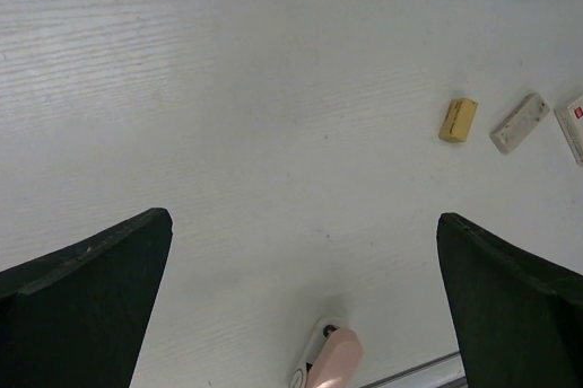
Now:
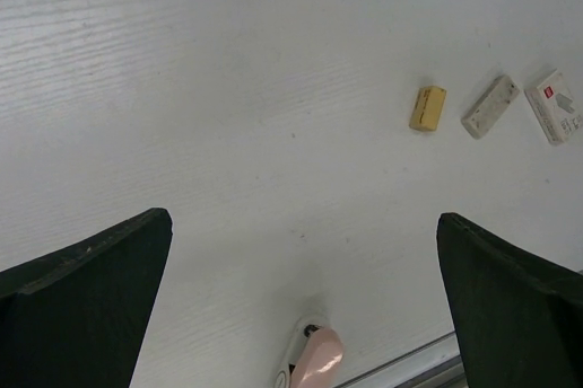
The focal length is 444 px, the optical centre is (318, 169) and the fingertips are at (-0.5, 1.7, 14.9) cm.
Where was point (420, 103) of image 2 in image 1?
[450, 114]
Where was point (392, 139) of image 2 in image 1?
[421, 147]
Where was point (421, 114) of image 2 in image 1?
[452, 125]
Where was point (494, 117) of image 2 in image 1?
[523, 134]
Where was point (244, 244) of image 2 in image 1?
[270, 239]
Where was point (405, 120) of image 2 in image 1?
[435, 129]
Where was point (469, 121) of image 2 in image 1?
[498, 135]
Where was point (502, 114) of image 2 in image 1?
[531, 131]
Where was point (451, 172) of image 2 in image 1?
[478, 184]
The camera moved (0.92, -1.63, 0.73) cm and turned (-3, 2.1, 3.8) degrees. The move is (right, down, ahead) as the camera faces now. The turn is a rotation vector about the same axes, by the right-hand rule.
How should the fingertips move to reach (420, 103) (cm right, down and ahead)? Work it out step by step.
In image 1: (450, 114)
Lens distortion: small
With the camera's turn undone = (450, 114) rotated by (3, -2.1, -3.8) degrees = (429, 83)
Shift in y = 83 - 103 = -20 px
Pixels from centre = 83 - 169 = -86 px
Depth = (focal length * move down - pixels from centre * move ahead) / shift = (444 * (-1.63) - (-86) * 0.73) / (-20) = (-723.72 - (-62.78)) / (-20) = -660.94 / (-20) = 33.0 cm
Right of the camera = (x - centre x) * depth / focal length = (420 - 318) * 33.0 / 444 = 7.6 cm
Down from the camera = (y - centre y) * depth / focal length = (103 - 169) * 33.0 / 444 = -4.9 cm
Offset = (right, down, depth) - fingertips = (7.6, -4.9, 33.0) - (-0.5, 1.7, 14.9) = (8.1, -6.6, 18.1) cm
If I closed now, would that point be between the fingertips? no
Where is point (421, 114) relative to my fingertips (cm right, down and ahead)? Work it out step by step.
In image 1: (452, 125)
Lens distortion: small
With the camera's turn undone = (452, 125) rotated by (3, -2.1, -3.8) degrees = (431, 94)
Shift in y = 94 - 114 = -20 px
Pixels from centre = 94 - 169 = -75 px
Depth = (focal length * move down - pixels from centre * move ahead) / shift = (444 * (-1.63) - (-75) * 0.73) / (-20) = (-723.72 - (-54.75)) / (-20) = -668.97 / (-20) = 33.4 cm
Right of the camera = (x - centre x) * depth / focal length = (421 - 318) * 33.4 / 444 = 7.7 cm
Down from the camera = (y - centre y) * depth / focal length = (114 - 169) * 33.4 / 444 = -4.1 cm
Offset = (right, down, depth) - fingertips = (7.7, -4.1, 33.4) - (-0.5, 1.7, 14.9) = (8.2, -5.8, 18.5) cm
If I closed now, would that point be between the fingertips? no
